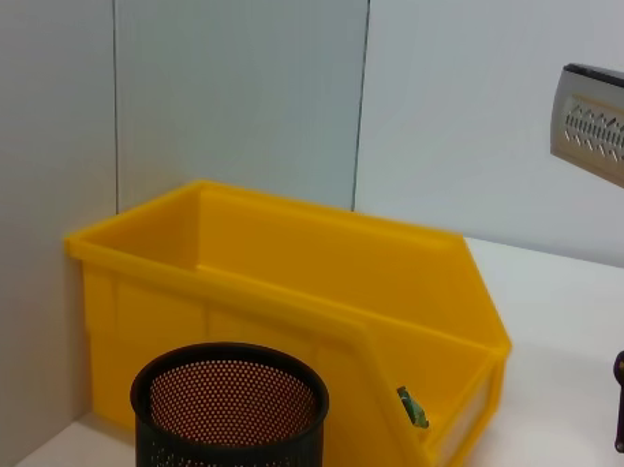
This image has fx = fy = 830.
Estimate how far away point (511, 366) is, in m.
0.574
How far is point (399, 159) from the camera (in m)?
0.832
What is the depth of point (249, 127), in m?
0.634
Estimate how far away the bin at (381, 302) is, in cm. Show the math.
Actual span ≈ 23.7 cm
Edges: (85, 301), (500, 390)
Apparent span = √((500 - 85)² + (390 - 301)²) = 424 px
Depth = focal length · actual span / apparent span = 830 · 23.7 / 424 = 46.4 cm
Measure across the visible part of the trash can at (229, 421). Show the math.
Actual span ≈ 7.2 cm
Edges: (137, 421), (322, 421)
Apparent span = 322 - 137 = 185 px
